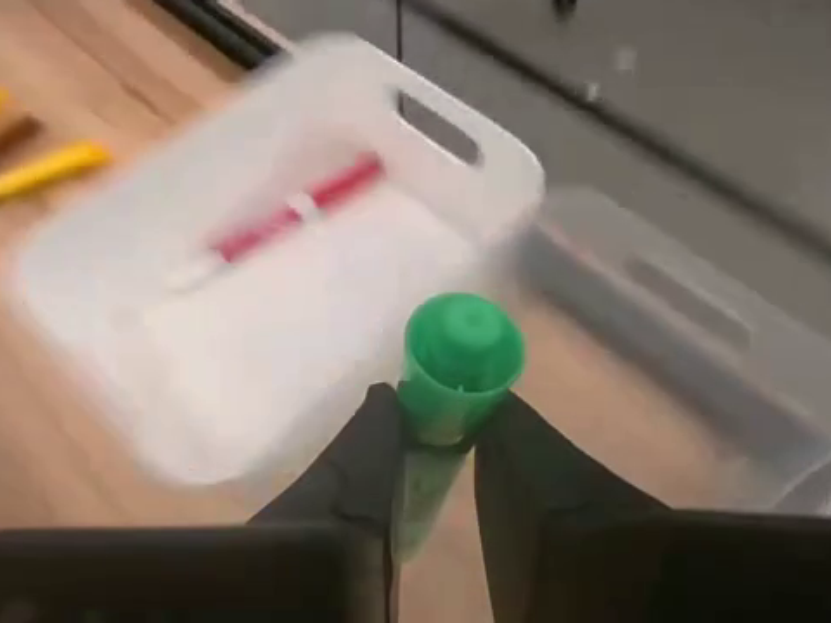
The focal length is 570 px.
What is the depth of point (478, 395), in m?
0.082
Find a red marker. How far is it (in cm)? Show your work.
Position in the image: (310, 205)
Endpoints: (170, 283), (382, 165)
Size in the image = sqrt((382 - 170)^2 + (283 - 165)^2) = 243 px
Actual size: about 13.6 cm
Distance from the camera = focal length * actual size / size in the image = 570 * 13.6 / 243 = 31.9 cm
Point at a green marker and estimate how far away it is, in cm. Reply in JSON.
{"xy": [464, 343], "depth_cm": 8.4}
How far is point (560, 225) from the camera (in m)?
0.315
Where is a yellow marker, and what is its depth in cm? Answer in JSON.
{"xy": [77, 158], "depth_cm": 34.2}
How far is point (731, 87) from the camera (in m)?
1.437
